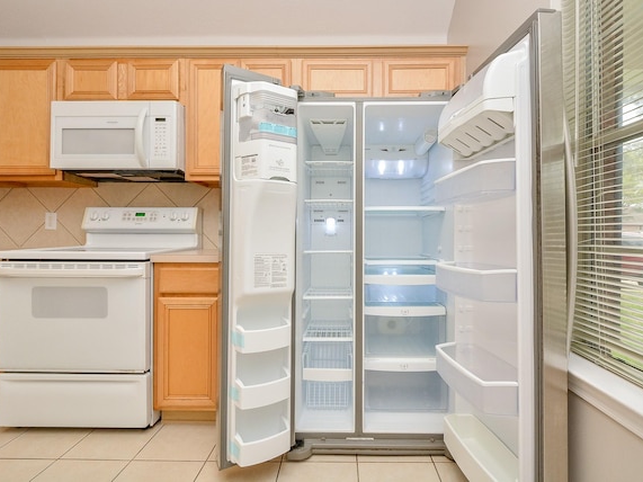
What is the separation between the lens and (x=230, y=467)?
162 cm

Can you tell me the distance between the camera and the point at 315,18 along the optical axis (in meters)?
2.37

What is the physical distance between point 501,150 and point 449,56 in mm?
1100

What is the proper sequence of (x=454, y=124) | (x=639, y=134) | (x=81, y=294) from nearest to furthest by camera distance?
(x=639, y=134)
(x=454, y=124)
(x=81, y=294)

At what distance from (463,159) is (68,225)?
2.60 metres

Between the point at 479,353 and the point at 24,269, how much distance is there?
7.34 feet

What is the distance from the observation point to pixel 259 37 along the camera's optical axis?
2.46 meters

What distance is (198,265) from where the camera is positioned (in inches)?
79.1

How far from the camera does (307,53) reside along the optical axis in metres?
2.17

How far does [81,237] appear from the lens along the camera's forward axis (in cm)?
259

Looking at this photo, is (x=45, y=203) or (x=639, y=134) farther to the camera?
(x=45, y=203)

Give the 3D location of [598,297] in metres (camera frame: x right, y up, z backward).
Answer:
(0.84, -0.17, -1.07)

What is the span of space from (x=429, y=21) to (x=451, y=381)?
7.25 ft

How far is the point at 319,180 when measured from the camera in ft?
7.16

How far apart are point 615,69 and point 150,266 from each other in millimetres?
2090

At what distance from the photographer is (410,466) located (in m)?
1.61

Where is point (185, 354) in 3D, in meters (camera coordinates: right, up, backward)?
(-0.73, -0.61, -1.99)

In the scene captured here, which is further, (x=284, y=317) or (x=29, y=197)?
(x=29, y=197)

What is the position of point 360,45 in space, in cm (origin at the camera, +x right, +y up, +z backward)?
(24, 117, -219)

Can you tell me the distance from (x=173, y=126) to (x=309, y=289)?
48.2 inches

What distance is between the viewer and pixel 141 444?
1.84 m

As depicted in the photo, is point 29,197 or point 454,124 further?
point 29,197

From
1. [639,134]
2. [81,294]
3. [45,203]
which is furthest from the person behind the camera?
[45,203]
